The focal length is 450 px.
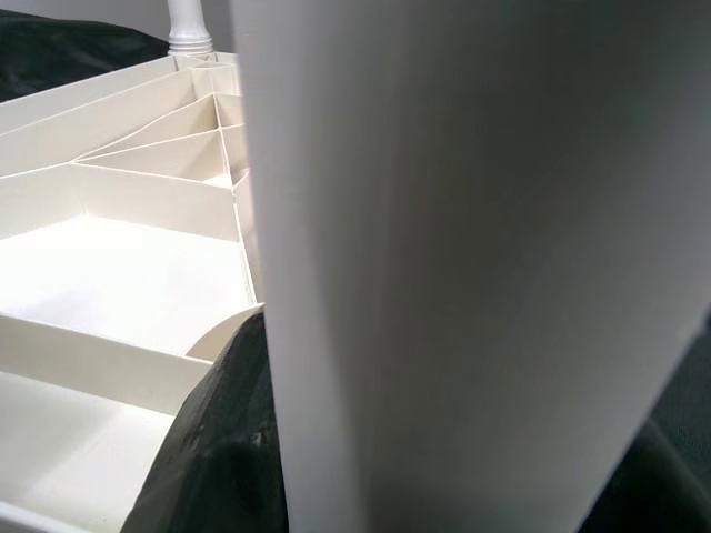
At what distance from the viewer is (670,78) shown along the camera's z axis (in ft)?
0.14

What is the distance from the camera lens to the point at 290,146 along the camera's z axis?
0.170 feet

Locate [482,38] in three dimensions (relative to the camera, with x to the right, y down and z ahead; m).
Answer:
(0.012, -0.021, 0.042)

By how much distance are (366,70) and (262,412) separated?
0.04 meters

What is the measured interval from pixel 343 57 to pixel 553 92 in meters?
0.02

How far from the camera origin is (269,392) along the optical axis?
63mm

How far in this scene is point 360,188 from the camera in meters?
0.05

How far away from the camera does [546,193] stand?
4.7 cm

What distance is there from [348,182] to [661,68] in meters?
0.03

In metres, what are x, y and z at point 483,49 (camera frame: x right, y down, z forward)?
(0.012, -0.020, 0.043)

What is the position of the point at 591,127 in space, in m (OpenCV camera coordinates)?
(0.023, -0.013, 0.044)

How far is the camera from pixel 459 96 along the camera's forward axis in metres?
0.04

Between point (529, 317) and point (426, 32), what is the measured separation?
3.3cm

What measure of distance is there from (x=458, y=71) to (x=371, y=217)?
1.8cm

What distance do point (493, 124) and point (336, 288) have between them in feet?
0.09

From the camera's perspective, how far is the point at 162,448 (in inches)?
2.40

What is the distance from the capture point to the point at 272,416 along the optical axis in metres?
0.06

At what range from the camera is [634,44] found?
0.135ft
